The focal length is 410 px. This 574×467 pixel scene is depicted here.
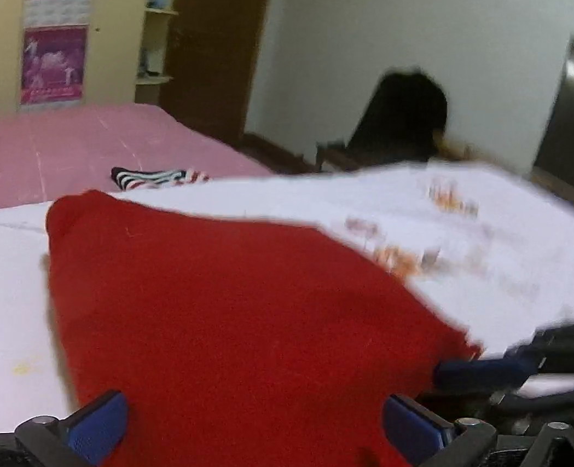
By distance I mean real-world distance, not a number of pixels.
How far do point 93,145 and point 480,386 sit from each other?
130.9 centimetres

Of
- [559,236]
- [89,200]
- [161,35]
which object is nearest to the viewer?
[89,200]

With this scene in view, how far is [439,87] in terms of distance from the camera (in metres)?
2.18

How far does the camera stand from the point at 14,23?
5.448ft

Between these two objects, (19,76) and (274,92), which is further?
(274,92)

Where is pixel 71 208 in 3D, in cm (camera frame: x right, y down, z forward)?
(-15.4, -2.3, 26.9)

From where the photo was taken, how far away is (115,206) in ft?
0.91

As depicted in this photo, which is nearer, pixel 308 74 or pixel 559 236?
pixel 559 236

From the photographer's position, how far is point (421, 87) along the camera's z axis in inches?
86.99

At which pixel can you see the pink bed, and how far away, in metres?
[38, 155], 1.072 metres

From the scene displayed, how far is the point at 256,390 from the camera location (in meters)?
0.16

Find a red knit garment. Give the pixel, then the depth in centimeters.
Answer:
(235, 326), 18.4 centimeters

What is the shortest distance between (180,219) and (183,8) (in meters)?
2.97

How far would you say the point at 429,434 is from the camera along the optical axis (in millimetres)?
95

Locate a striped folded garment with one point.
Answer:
[156, 176]

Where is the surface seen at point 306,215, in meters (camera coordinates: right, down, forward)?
(0.021, -0.019, 0.443)

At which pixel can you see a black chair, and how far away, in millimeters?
[399, 112], 2301 millimeters

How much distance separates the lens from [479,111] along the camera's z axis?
2039 millimetres

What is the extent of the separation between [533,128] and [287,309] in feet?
7.00

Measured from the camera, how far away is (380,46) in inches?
96.72

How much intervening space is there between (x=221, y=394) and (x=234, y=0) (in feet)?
10.90
